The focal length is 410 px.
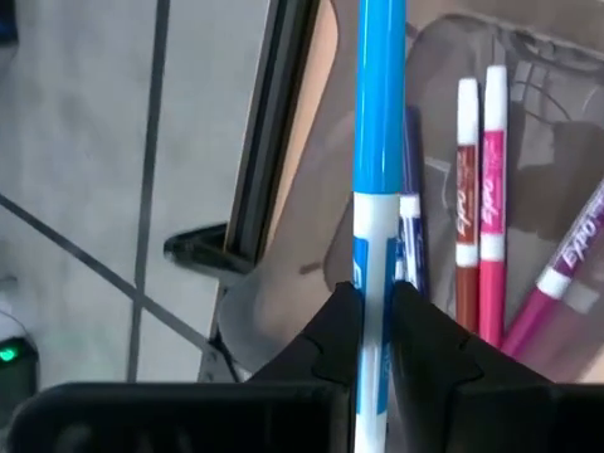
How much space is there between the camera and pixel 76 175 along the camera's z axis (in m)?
2.02

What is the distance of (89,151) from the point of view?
192.0 centimetres

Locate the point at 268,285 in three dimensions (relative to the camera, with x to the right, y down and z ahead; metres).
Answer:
(-0.019, 0.035, 0.248)

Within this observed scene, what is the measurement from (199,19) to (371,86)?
152.9cm

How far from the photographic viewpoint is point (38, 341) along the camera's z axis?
2596 millimetres

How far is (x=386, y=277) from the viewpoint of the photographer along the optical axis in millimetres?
96

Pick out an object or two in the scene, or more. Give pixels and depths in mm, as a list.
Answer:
- blue marker [380,139]: 91 mm

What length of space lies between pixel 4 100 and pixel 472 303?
2.74 m

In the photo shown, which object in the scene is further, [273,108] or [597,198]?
[273,108]

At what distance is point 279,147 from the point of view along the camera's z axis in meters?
0.26

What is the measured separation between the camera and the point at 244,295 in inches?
9.35

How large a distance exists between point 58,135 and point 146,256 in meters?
0.79

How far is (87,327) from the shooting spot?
2208 millimetres

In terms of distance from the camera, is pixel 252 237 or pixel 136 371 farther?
pixel 136 371

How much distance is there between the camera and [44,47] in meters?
1.99

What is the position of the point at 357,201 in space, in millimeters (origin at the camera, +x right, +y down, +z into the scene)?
(13, -6, 96)

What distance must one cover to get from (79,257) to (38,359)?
1.00 meters
